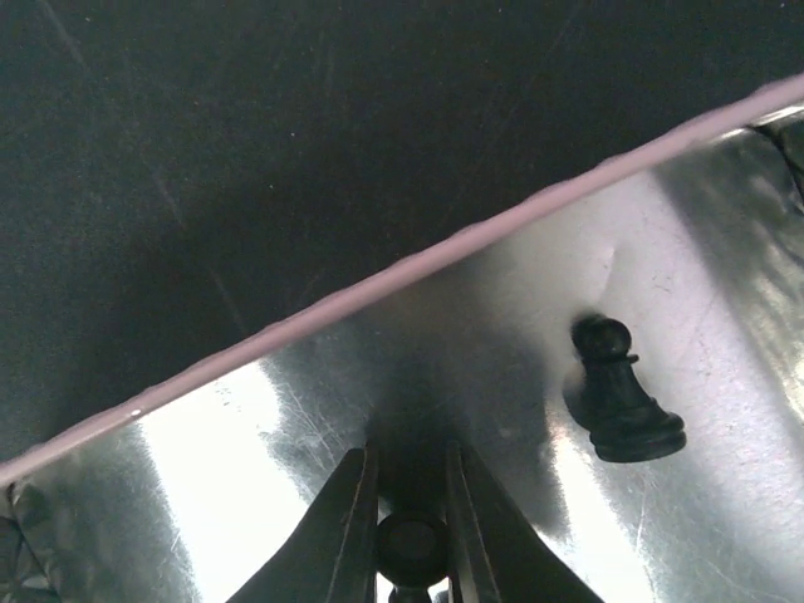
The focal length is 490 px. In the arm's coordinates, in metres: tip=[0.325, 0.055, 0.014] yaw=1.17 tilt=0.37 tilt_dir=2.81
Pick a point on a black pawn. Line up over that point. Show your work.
Black pawn: at (630, 427)
Where the gripper would land: (411, 464)
Error right in the image ≈ 0.038 m
Error up in the image ≈ 0.013 m
Image right, in the arm's axes = (cos(yaw), sin(yaw)) = (cos(1.17), sin(1.17)) = (0.390, 0.921)
Image up, in the arm's axes = (-sin(yaw), cos(yaw)) = (-0.921, 0.390)
Move = error right × image right + error up × image up = 0.038 × (0.390, 0.921) + 0.013 × (-0.921, 0.390) = (0.003, 0.040) m
New position = tip + move = (0.325, 0.055) + (0.003, 0.040) = (0.328, 0.095) m
Distance to move = √(0.003² + 0.040²) = 0.040 m
Lined up before moving (within 0.02 m)? 0.040 ≥ 0.02, so no
